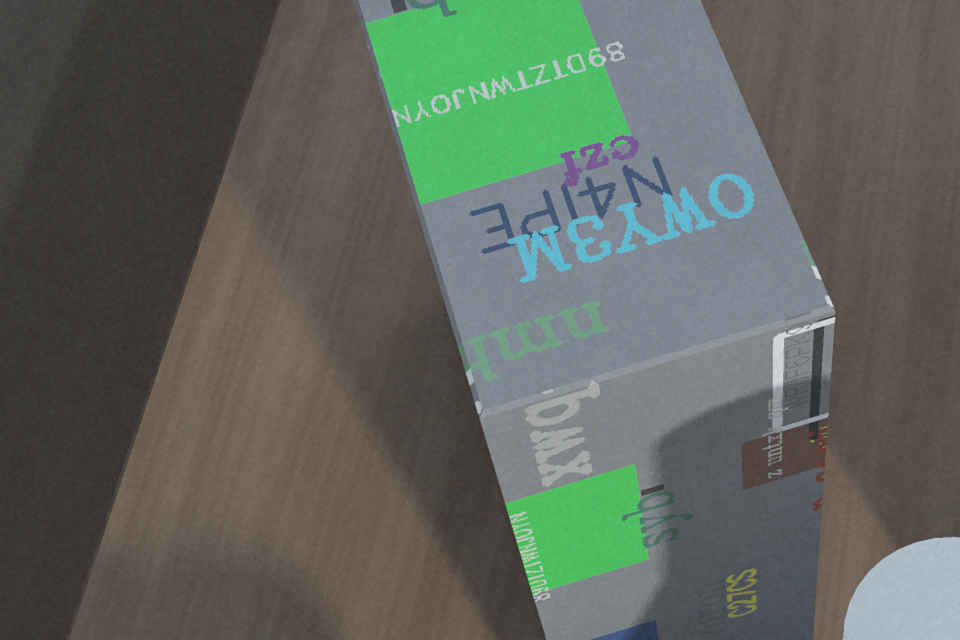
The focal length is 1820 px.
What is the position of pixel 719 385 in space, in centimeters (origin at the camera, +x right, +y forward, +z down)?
(3.6, 27.5, 1.0)

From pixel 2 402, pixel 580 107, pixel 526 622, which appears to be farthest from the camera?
pixel 2 402

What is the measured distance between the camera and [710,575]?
1.115 ft

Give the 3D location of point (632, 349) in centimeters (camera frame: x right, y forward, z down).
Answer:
(2.2, 26.6, 0.4)

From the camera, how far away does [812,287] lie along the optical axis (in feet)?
0.875

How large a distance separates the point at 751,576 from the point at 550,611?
0.134 ft

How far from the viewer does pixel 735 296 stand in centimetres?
26.8

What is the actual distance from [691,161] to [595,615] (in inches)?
3.99

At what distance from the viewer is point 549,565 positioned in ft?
1.037

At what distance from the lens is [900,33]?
0.572 meters

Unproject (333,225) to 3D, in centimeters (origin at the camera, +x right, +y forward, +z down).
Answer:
(-4.6, 56.5, -2.9)

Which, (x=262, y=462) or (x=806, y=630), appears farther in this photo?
(x=262, y=462)

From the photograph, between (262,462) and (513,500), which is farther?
(262,462)

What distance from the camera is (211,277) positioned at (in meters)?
0.561

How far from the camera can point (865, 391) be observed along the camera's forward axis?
51.2cm

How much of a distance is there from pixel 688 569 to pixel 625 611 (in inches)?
0.67

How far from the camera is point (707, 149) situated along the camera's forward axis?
0.281 metres

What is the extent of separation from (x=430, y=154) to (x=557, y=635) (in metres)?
0.106

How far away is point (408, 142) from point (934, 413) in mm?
263

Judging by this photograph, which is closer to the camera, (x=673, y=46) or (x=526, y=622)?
(x=673, y=46)

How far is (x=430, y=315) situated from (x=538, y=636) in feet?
0.350

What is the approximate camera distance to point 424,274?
0.551 m

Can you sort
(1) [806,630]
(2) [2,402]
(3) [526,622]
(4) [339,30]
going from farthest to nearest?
(2) [2,402] → (4) [339,30] → (3) [526,622] → (1) [806,630]
